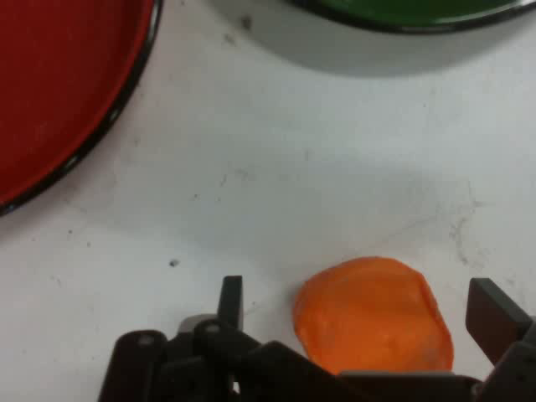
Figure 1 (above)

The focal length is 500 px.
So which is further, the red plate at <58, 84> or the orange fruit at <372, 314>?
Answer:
The red plate lies farther out.
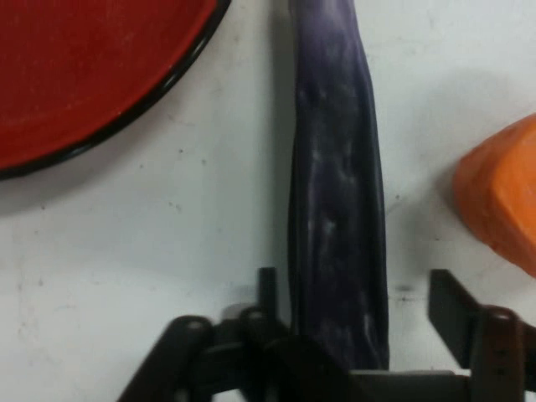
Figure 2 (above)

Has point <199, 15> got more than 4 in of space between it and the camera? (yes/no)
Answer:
yes
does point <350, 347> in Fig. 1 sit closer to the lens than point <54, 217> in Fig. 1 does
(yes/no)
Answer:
yes
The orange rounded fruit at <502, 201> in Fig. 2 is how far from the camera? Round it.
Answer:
Roughly 7 in.
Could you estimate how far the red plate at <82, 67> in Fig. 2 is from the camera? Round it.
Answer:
Looks like 9 in.
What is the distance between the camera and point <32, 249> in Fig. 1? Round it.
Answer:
Around 10 in.
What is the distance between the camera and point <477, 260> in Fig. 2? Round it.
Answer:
It's 9 in away.
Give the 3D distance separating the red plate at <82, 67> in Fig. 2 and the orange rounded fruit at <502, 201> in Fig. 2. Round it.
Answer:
I get 7 in.
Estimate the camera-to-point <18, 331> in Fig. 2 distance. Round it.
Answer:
9 in, roughly.
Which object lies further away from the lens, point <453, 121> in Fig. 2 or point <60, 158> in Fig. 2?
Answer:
Point <453, 121> in Fig. 2 is the farther one.
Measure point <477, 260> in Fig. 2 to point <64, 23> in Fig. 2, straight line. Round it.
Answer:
About 8 in.
